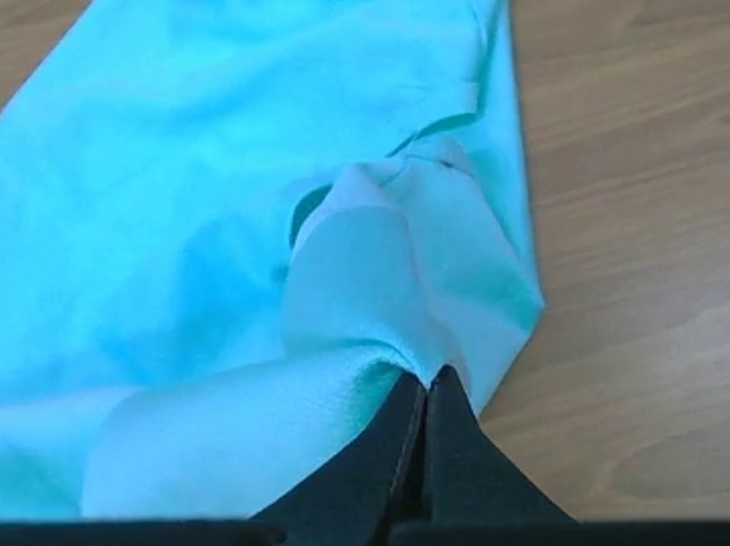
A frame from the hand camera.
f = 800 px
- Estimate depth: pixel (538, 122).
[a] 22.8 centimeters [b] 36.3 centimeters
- [b]
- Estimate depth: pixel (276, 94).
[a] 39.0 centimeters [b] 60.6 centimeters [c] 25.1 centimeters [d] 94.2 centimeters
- [a]
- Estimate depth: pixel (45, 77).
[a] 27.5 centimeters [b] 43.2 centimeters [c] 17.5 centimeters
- [b]
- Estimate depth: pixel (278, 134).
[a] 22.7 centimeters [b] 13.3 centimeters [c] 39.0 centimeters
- [c]
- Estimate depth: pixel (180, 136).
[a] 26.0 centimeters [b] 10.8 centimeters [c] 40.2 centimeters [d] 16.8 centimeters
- [c]
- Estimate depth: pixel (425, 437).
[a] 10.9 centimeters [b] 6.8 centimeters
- [a]
